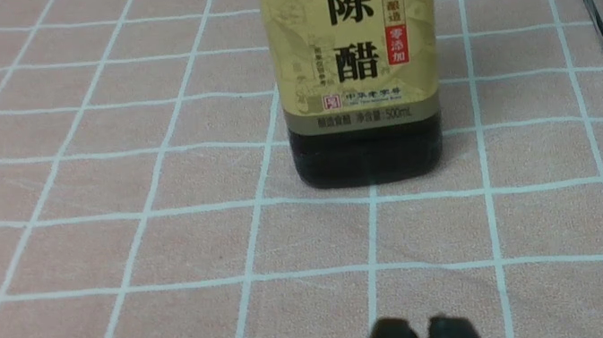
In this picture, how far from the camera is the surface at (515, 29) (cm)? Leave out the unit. 41.6
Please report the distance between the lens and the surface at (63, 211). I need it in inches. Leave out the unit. 14.4
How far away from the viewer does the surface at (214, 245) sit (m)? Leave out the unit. 0.335
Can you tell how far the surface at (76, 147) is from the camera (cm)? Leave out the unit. 39.9
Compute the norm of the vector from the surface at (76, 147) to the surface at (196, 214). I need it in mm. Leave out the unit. 83
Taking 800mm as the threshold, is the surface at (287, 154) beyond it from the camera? no
